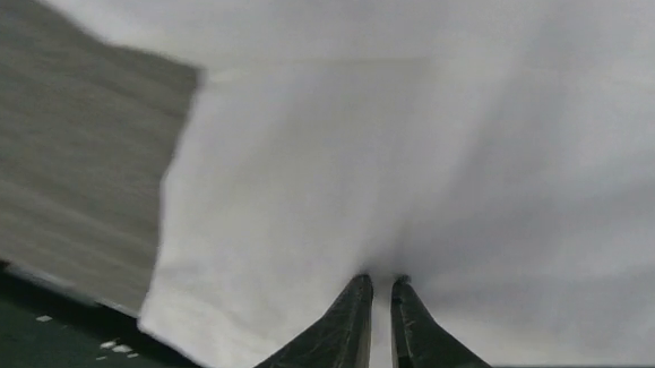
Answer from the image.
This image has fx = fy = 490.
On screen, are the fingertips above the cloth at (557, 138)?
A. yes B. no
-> B.
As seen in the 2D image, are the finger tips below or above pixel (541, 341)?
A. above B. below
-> A.
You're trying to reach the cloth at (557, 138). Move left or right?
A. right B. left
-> A.
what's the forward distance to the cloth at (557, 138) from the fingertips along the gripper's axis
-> 0.9 inches
